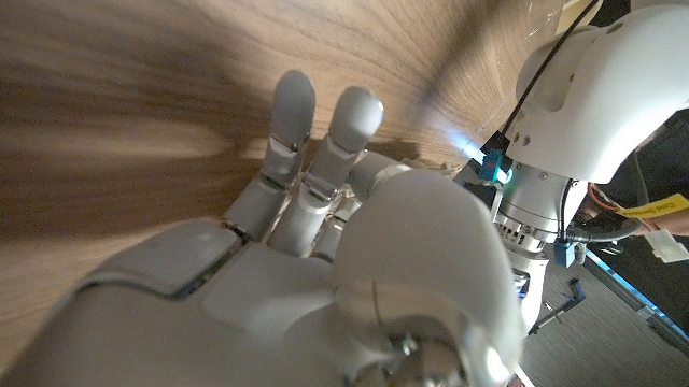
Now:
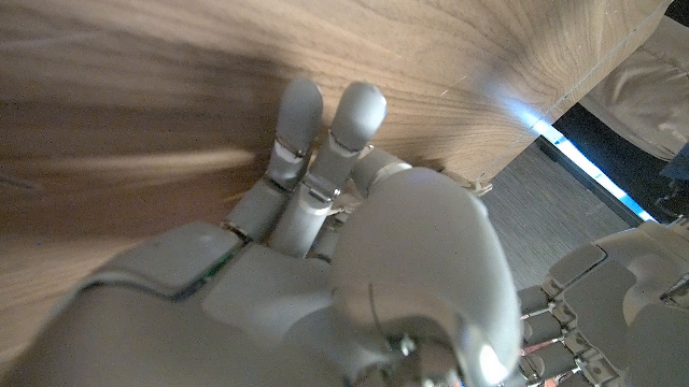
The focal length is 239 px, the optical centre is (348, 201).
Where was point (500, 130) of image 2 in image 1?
[429, 156]
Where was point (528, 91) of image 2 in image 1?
[447, 123]
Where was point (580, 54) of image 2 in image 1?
[486, 93]
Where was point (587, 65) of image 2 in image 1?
[494, 102]
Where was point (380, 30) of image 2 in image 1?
[281, 64]
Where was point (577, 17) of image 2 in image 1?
[474, 64]
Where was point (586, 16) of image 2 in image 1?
[482, 64]
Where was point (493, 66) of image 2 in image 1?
[408, 100]
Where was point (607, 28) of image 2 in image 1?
[503, 74]
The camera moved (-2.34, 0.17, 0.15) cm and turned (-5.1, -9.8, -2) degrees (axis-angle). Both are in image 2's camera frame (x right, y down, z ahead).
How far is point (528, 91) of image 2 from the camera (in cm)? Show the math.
Match in image 1: (447, 123)
Lens distortion: small, but non-square pixels can throw off triangulation
Depth by eye ≈ 28.0 cm
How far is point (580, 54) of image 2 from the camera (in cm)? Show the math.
Match in image 1: (486, 93)
Lens distortion: small, but non-square pixels can throw off triangulation
Depth by eye ≈ 29.8 cm
